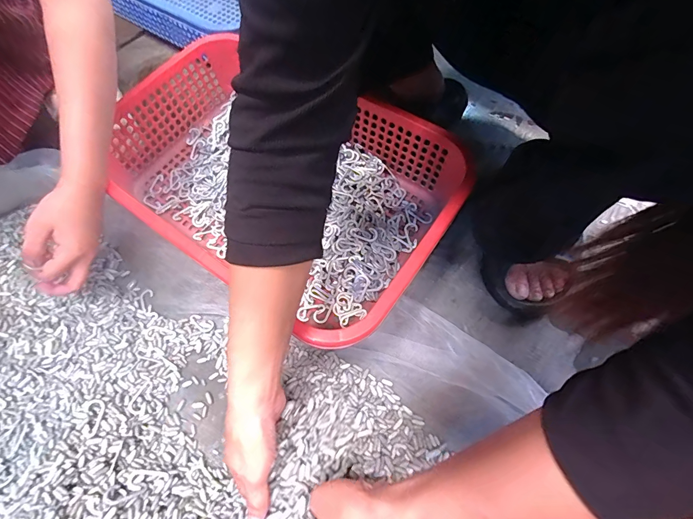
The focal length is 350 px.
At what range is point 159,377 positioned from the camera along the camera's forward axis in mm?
408

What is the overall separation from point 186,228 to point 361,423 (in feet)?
1.174

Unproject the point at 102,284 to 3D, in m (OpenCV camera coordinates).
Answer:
(-0.330, 0.033, 0.456)

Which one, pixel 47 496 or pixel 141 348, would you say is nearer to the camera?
pixel 47 496

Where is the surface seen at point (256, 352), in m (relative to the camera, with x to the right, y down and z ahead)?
(-0.071, 0.073, 0.272)

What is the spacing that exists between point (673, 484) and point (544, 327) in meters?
0.271

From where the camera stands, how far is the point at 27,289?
445mm

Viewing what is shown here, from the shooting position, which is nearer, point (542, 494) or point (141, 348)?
point (542, 494)

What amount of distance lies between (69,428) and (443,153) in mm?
522

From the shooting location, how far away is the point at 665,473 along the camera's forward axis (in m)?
0.176

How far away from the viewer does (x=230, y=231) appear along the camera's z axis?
25.6 cm

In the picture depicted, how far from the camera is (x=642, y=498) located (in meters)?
0.181

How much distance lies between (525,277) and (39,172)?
66.1cm

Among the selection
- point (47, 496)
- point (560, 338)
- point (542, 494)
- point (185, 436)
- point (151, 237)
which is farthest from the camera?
point (151, 237)

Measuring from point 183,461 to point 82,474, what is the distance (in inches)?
3.57

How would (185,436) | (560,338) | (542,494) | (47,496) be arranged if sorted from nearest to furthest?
1. (542,494)
2. (47,496)
3. (185,436)
4. (560,338)

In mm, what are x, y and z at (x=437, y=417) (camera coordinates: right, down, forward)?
(100, 174, 390)

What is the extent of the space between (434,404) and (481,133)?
0.419 metres

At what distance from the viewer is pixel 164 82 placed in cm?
49.4

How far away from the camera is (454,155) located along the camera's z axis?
0.427m

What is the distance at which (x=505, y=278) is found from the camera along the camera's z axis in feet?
1.409

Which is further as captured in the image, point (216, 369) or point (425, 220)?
point (425, 220)

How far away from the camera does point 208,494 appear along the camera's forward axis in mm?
354
